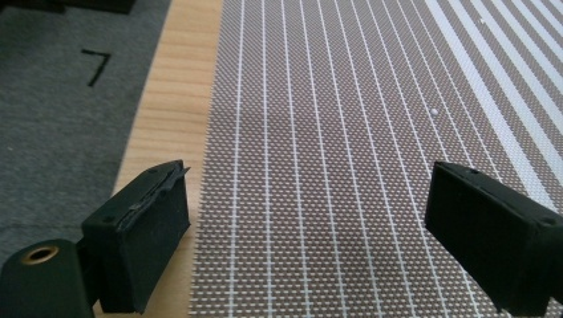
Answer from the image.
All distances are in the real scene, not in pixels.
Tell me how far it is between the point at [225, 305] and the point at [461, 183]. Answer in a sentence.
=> A string stretched from the point at [225, 305] to the point at [461, 183] would measure 0.080 meters.
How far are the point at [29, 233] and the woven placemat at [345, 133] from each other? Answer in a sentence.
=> Measured point to point, the point at [29, 233] and the woven placemat at [345, 133] are 0.743 meters apart.
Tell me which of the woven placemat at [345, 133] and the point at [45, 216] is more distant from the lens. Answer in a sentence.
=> In terms of distance to the camera, between the woven placemat at [345, 133] and the point at [45, 216] the larger belongs to the point at [45, 216].
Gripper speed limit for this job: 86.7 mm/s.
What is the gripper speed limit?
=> 86.7 mm/s
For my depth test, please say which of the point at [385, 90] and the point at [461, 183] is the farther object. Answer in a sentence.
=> Of the pair the point at [385, 90] and the point at [461, 183], the one farther out is the point at [385, 90].
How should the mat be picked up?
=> Pinch it gently at an edge and lift slowly so it doesn't crease or drag.
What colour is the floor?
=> The floor is dark grey.
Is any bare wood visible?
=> Yes, along the left side.
